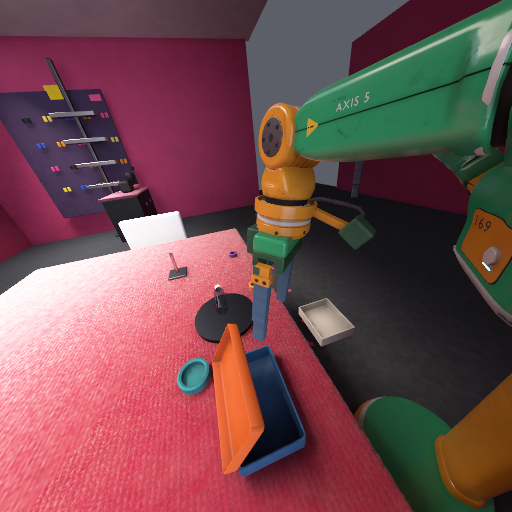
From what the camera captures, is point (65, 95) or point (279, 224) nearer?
point (279, 224)

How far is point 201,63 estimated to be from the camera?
3.319 metres

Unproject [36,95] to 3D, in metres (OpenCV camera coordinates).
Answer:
(-3.390, -2.479, 2.816)

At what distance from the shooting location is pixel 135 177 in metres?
3.645

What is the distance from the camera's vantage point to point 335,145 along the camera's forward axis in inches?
4.80

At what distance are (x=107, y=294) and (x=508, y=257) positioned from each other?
1124mm

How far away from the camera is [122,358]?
505 mm

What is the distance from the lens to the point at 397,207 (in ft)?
11.333

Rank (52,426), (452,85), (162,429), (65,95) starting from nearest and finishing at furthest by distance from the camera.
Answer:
(452,85) → (162,429) → (52,426) → (65,95)

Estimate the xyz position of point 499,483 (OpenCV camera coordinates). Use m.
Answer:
(0.616, 0.576, 0.461)

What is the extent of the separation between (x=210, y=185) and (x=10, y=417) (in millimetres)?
4391

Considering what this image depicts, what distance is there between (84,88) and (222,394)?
4.945m

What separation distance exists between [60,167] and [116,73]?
6.200ft

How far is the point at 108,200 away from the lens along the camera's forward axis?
3016mm

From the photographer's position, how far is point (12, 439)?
0.373 meters

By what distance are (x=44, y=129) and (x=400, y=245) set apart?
18.599 ft

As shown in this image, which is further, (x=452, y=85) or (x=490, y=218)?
(x=490, y=218)

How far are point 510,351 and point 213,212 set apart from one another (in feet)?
15.114

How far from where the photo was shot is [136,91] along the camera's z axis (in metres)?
3.236

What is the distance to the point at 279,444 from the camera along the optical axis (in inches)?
12.70

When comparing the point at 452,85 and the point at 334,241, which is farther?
the point at 334,241

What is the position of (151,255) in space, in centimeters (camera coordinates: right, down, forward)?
(-60.5, -0.3, 105.5)

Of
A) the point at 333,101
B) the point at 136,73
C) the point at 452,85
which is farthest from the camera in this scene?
the point at 136,73
